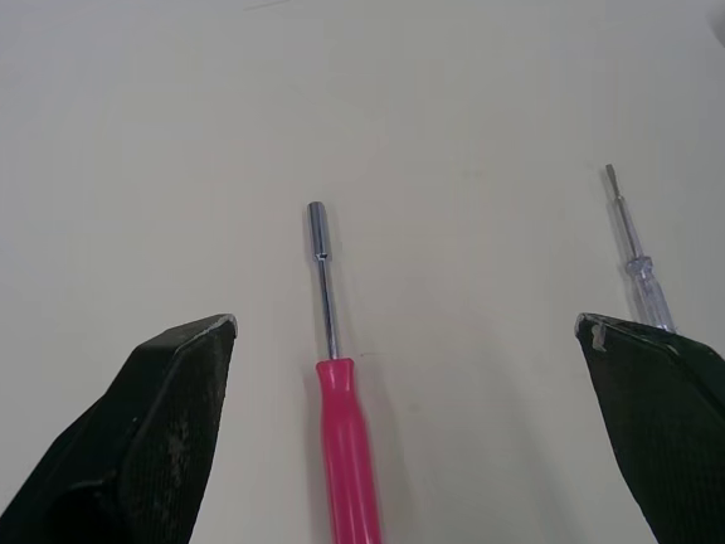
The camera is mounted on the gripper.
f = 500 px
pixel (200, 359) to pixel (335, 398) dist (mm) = 146
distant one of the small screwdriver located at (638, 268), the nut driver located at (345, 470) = small screwdriver
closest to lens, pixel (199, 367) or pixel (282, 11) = pixel (199, 367)
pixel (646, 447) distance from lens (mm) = 77
